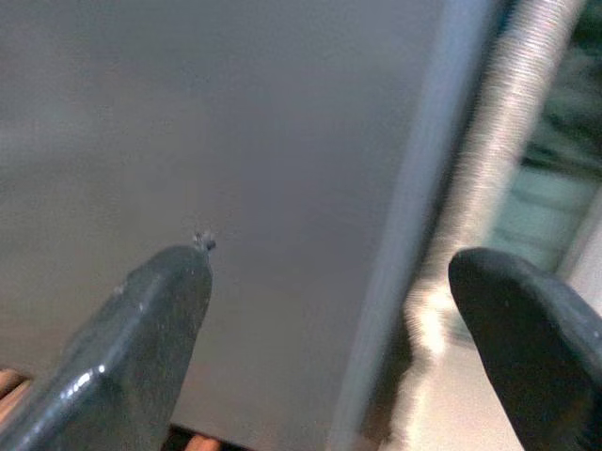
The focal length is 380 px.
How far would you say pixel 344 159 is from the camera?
0.685 ft

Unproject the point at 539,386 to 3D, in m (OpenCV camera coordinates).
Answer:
(0.041, 0.028, 0.067)

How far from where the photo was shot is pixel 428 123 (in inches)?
7.70

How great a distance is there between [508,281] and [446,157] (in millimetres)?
137

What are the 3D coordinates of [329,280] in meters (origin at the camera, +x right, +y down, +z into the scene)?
(0.015, 0.034, 0.239)

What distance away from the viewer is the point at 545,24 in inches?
6.88

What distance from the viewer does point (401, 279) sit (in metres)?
0.231

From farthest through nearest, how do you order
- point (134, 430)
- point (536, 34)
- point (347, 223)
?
1. point (347, 223)
2. point (536, 34)
3. point (134, 430)

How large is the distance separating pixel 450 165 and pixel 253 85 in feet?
0.370

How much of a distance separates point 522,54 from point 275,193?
14.1 cm

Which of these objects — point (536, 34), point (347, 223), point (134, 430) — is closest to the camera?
point (134, 430)

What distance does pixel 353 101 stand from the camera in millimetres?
197

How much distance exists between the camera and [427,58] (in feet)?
0.605

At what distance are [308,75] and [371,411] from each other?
22.8 cm

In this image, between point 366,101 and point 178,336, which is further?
point 366,101

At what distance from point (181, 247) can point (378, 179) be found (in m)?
0.145

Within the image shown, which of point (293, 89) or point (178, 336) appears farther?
point (293, 89)

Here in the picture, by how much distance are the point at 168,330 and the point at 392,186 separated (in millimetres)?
163

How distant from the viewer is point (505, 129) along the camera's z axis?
0.622 feet

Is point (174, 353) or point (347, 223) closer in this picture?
point (174, 353)

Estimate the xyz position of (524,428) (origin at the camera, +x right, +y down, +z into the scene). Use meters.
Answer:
(0.041, 0.038, 0.071)

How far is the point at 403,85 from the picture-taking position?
190 mm

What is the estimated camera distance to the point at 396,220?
21.7cm
